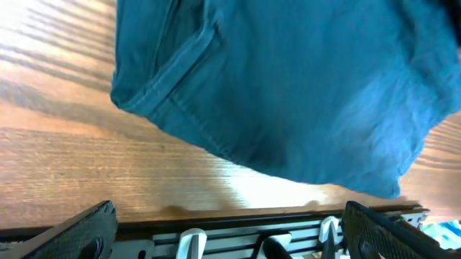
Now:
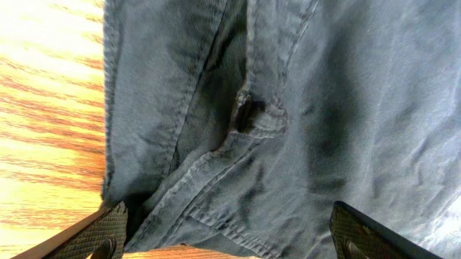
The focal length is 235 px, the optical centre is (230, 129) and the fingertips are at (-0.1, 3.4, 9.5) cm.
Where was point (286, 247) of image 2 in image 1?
[234, 147]
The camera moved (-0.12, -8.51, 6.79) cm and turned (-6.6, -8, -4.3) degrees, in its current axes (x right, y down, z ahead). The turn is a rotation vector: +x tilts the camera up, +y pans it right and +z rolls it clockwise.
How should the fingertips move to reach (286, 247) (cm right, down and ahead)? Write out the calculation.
In image 1: (234, 147)
Lens distortion: small
Without the rotation = (234, 147) rotated by (6.6, 8, 4.3) degrees = (267, 121)
Disparity in y = 121 - 247 = -126 px
Pixels from centre = 121 - 129 = -8 px
Depth = (focal length * move down - pixels from centre * move ahead) / disparity = (235 * (-8.51) - (-8) * 6.79) / (-126) = (-1999.85 - (-54.32)) / (-126) = -1945.53 / (-126) = 15.4 cm
Right of the camera = (x - centre x) * depth / focal length = (286 - 230) * 15.4 / 235 = 3.7 cm
Down from the camera = (y - centre y) * depth / focal length = (247 - 129) * 15.4 / 235 = 7.7 cm
Offset = (right, down, depth) - fingertips = (3.7, 7.7, 15.4) - (-0.1, 3.4, 9.5) = (3.8, 4.3, 5.9) cm
Would closing now pinch that exact spot? no
